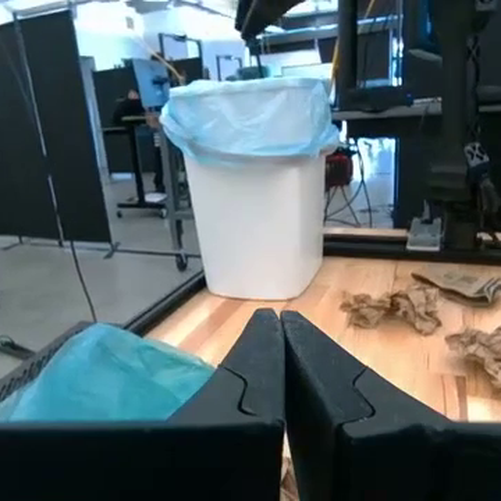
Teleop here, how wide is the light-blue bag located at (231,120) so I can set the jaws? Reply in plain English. Around 8.6 cm, I'd say.
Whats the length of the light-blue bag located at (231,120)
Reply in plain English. Somewhere around 20.6 cm.
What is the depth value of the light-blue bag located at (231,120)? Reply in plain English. That's 52.9 cm.
